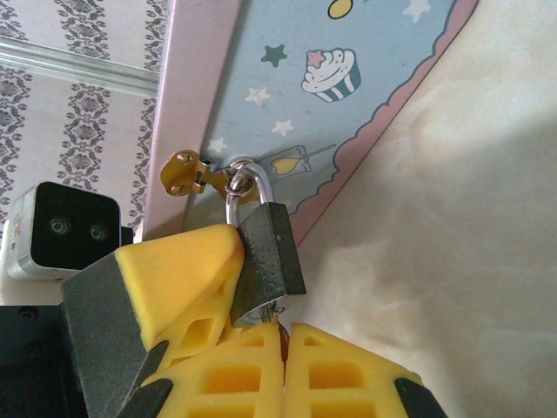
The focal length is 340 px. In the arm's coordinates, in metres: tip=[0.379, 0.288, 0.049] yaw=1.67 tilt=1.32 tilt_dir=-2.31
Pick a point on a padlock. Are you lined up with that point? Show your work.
Padlock: pixel (270, 257)
Where the gripper would land if lowered straight down: (392, 340)
Gap right in the image ≈ 0.003 m
Gap up in the image ≈ 0.023 m
Image right, in the arm's axes = (cos(yaw), sin(yaw)) = (cos(1.67), sin(1.67)) = (-0.099, 0.995)
Image up, in the arm's axes = (-sin(yaw), cos(yaw)) = (-0.995, -0.099)
Move = gap right × image right + gap up × image up = 0.003 × (-0.099, 0.995) + 0.023 × (-0.995, -0.099) = (-0.023, 0.001) m
Goal = tip + move = (0.379, 0.288) + (-0.023, 0.001) = (0.356, 0.289) m
Length of the move = √((-0.023)² + 0.001²) = 0.023 m
Lined up (within 0.02 m)? 0.023 ≥ 0.02, so no
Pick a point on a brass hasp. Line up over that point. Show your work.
Brass hasp: pixel (187, 171)
Where the gripper would land if lowered straight down: (392, 340)
Gap right in the image ≈ -0.016 m
Gap up in the image ≈ 0.054 m
Image right, in the arm's axes = (cos(yaw), sin(yaw)) = (cos(1.67), sin(1.67)) = (-0.099, 0.995)
Image up, in the arm's axes = (-sin(yaw), cos(yaw)) = (-0.995, -0.099)
Move = gap right × image right + gap up × image up = -0.016 × (-0.099, 0.995) + 0.054 × (-0.995, -0.099) = (-0.052, -0.021) m
Goal = tip + move = (0.379, 0.288) + (-0.052, -0.021) = (0.327, 0.267) m
Length of the move = √((-0.052)² + (-0.021)²) = 0.056 m
Lined up already (within 0.02 m)? 0.056 ≥ 0.02, so no
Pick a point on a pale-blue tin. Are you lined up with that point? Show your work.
Pale-blue tin: pixel (348, 104)
Where the gripper would land if lowered straight down: (392, 340)
Gap right in the image ≈ 0.017 m (measured in the arm's xy plane; from this camera angle, the point appears left of the landing spot)
Gap up in the image ≈ 0.070 m
Image right, in the arm's axes = (cos(yaw), sin(yaw)) = (cos(1.67), sin(1.67)) = (-0.099, 0.995)
Image up, in the arm's axes = (-sin(yaw), cos(yaw)) = (-0.995, -0.099)
Move = gap right × image right + gap up × image up = 0.017 × (-0.099, 0.995) + 0.070 × (-0.995, -0.099) = (-0.071, 0.010) m
Goal = tip + move = (0.379, 0.288) + (-0.071, 0.010) = (0.308, 0.298) m
Length of the move = √((-0.071)² + 0.010²) = 0.072 m
Lined up (within 0.02 m)? 0.072 ≥ 0.02, so no
